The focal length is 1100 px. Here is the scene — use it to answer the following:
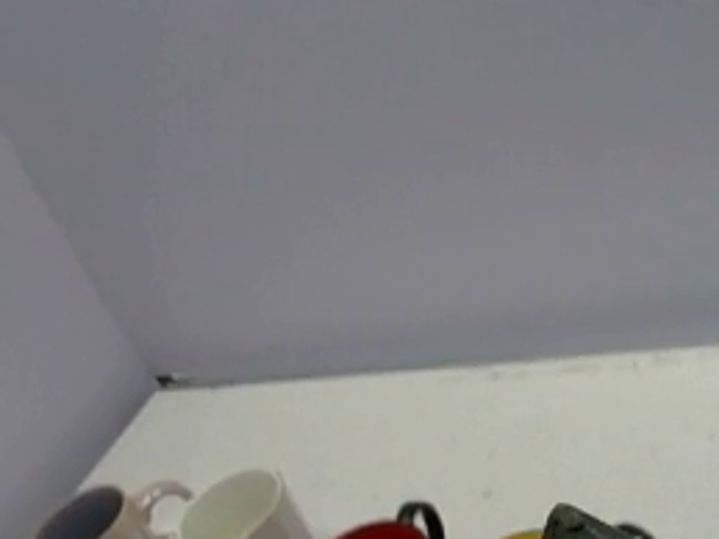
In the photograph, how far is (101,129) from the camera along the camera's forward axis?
3.442 feet

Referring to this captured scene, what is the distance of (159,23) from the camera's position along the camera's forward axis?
0.948 meters

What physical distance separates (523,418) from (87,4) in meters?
0.519

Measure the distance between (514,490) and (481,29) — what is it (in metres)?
0.338

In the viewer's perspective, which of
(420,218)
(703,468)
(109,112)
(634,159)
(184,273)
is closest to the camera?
(703,468)

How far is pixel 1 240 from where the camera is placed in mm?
1099

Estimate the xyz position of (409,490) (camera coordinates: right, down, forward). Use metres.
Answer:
(0.038, 0.173, 0.858)

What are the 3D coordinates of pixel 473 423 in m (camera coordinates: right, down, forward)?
(0.091, 0.126, 0.901)

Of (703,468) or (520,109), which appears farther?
(520,109)

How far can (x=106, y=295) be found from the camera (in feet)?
3.912

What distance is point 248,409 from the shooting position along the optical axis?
3.515ft

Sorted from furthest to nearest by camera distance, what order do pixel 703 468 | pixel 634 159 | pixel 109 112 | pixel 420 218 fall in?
pixel 109 112 → pixel 420 218 → pixel 634 159 → pixel 703 468

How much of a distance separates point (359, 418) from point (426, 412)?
66mm

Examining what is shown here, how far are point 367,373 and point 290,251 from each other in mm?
150

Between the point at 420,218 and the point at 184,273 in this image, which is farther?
the point at 184,273

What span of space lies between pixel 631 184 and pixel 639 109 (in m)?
0.063

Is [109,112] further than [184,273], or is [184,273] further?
[184,273]

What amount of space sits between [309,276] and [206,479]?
21.5 cm

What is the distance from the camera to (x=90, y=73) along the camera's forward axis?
101.3 centimetres

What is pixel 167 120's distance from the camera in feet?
3.313

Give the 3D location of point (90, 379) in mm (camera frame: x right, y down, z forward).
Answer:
(-295, 120, 1170)

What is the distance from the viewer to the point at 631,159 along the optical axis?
2.775 feet

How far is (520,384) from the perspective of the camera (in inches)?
36.15
